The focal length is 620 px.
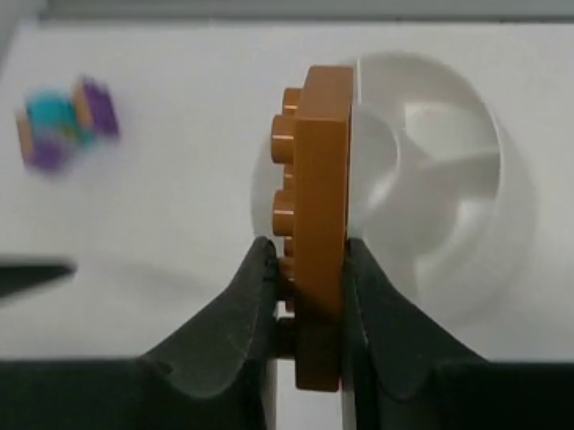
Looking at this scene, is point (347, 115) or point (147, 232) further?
point (147, 232)

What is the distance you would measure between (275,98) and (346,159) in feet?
1.298

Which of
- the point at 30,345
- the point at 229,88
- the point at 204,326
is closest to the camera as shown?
the point at 204,326

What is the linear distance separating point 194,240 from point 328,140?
0.402 metres

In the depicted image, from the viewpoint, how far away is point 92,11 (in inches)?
27.30

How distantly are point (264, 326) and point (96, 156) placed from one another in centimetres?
53.8

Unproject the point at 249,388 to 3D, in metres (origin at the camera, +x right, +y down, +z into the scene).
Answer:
(-0.004, 0.019, 0.071)

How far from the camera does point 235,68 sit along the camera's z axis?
0.530 m

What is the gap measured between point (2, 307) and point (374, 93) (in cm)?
44.7

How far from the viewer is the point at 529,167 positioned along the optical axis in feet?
1.227

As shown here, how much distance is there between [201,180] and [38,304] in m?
0.201

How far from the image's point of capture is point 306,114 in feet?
0.368

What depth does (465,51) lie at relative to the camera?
418 millimetres

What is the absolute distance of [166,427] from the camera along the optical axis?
0.151 ft

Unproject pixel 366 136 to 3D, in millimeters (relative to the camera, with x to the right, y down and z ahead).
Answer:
(41, -41, 315)

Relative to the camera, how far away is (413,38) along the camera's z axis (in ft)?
1.455

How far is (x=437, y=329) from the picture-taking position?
9.2 cm

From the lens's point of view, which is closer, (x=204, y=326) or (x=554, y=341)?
(x=204, y=326)

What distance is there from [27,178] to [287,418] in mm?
388

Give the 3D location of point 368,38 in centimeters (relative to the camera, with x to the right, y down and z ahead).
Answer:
(6.2, -13.6, 46.5)

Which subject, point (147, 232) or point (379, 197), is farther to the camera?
point (147, 232)

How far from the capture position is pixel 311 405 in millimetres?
413

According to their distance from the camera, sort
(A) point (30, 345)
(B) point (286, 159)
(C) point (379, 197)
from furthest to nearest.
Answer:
(A) point (30, 345)
(C) point (379, 197)
(B) point (286, 159)
